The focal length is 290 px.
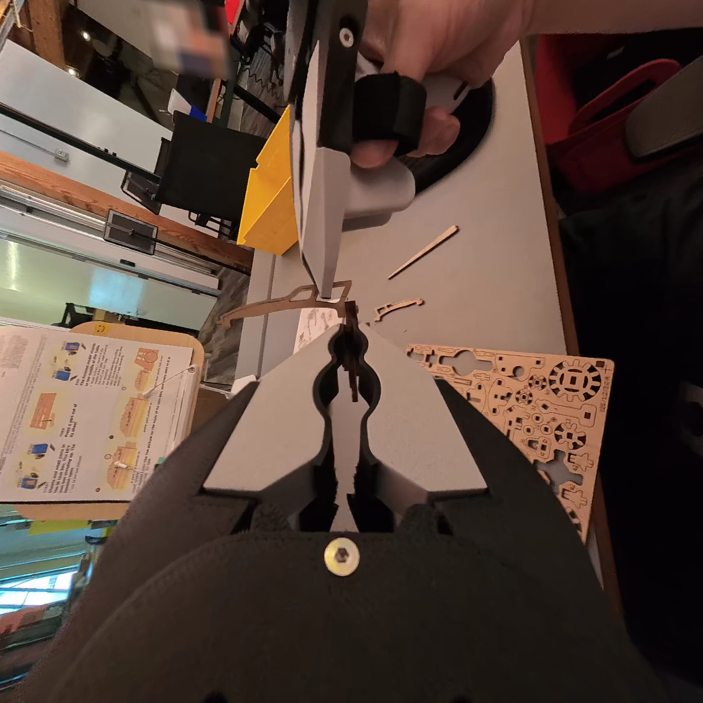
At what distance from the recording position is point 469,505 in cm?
6.2

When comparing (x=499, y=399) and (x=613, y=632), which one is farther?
(x=499, y=399)

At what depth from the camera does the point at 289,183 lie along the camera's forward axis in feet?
1.572

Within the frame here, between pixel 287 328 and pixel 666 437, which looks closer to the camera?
pixel 666 437

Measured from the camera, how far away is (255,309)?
16.3 centimetres

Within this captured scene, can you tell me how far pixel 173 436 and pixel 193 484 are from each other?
0.580 meters

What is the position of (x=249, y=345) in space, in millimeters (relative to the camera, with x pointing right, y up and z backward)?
(-259, 16, -752)

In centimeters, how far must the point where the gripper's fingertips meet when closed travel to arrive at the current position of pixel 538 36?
105.8

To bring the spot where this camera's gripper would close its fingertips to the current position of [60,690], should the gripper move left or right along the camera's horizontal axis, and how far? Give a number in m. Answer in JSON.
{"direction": "left", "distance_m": 0.037}

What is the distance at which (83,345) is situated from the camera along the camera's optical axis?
53.9cm

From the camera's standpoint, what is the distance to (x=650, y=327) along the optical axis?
28.1 cm

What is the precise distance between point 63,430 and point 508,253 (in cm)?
71.1

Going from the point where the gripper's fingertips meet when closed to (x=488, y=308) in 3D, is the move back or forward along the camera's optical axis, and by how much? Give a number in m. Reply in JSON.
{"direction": "forward", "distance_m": 0.120}

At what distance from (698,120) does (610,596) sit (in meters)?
0.401

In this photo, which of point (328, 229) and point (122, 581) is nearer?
point (122, 581)

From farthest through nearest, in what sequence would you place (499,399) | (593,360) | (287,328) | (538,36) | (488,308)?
(538,36), (287,328), (488,308), (499,399), (593,360)

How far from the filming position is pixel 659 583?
23.4 cm

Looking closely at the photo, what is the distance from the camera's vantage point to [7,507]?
3.677 m

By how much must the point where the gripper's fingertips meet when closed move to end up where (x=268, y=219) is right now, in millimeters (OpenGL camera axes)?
(-160, 241, -418)

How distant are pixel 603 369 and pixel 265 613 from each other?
9.38 inches

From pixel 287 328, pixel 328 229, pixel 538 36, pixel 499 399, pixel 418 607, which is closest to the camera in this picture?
pixel 418 607

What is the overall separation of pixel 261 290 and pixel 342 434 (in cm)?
51.2

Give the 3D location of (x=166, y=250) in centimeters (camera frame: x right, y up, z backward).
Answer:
(-277.8, 150.9, -442.7)

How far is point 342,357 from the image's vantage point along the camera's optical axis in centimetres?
13.1

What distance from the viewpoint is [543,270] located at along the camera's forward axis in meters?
0.243

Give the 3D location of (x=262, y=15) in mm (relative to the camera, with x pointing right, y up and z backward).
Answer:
(-960, 3614, -3177)

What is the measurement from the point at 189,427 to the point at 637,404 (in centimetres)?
65.2
